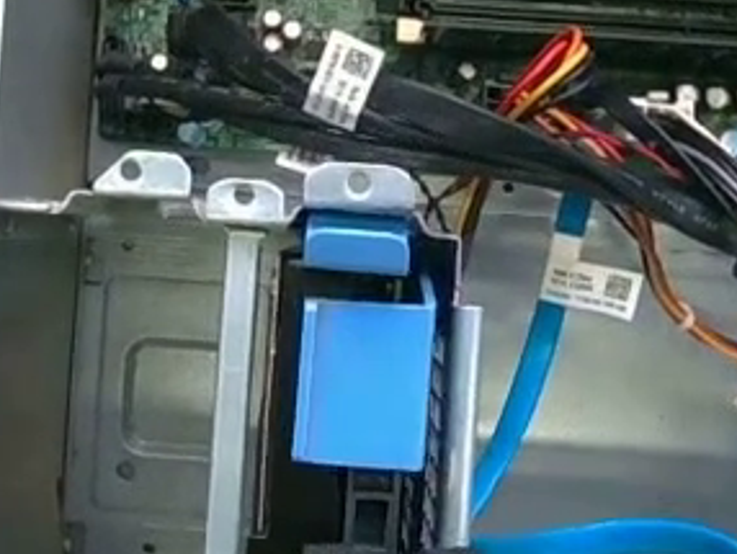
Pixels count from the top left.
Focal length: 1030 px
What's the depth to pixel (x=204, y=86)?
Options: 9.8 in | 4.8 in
9.8 in
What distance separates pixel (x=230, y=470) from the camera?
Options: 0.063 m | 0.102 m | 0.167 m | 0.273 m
0.167 m
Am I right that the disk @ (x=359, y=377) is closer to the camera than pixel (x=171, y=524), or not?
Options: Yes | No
Yes
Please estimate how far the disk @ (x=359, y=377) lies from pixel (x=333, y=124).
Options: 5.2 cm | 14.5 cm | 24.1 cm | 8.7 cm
8.7 cm
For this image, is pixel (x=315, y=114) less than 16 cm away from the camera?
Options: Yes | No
No
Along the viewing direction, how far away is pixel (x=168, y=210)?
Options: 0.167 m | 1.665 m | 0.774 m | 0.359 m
0.167 m
